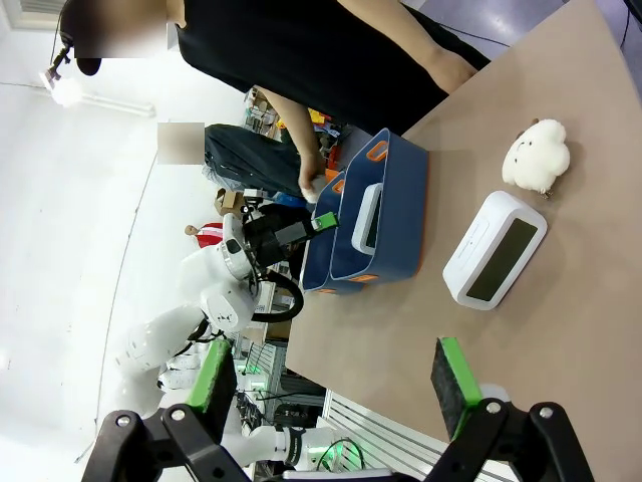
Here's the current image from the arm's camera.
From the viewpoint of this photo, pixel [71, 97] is 105.1 inches away.
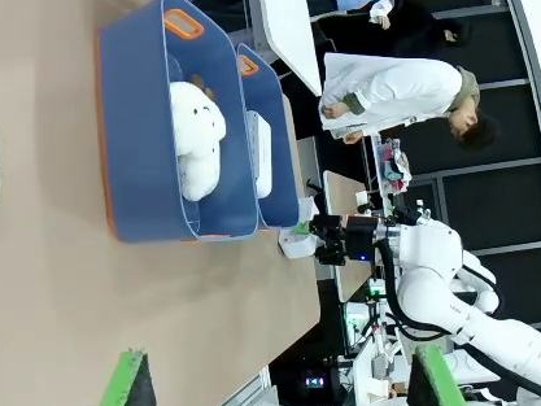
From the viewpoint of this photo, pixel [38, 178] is 15.3 inches away.
